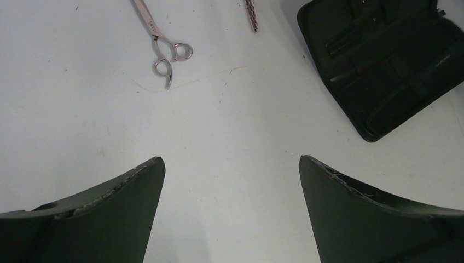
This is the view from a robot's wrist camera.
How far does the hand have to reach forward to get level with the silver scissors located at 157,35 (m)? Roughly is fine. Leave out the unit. 0.24
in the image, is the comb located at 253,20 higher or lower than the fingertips higher
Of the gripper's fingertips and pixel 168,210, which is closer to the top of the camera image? the gripper's fingertips
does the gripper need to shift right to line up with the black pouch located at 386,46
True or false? true
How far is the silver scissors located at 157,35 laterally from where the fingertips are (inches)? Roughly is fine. left 4
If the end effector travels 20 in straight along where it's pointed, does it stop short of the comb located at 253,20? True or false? false
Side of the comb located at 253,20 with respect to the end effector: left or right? right
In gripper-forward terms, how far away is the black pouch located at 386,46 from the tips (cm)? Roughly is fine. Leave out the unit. 24
